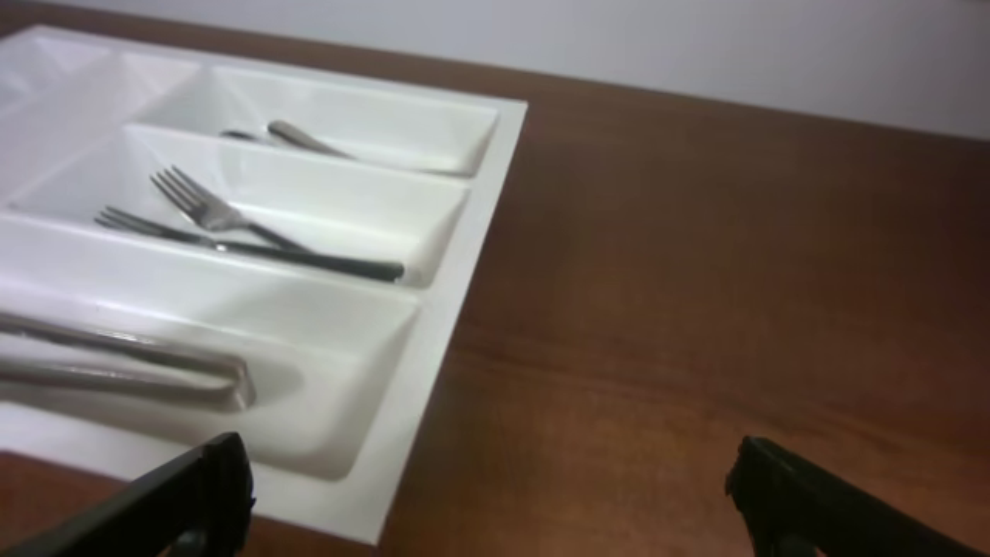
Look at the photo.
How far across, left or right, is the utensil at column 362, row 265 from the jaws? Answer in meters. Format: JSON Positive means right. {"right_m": -0.082}
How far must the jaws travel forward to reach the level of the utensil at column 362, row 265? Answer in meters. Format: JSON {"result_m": 0.220}
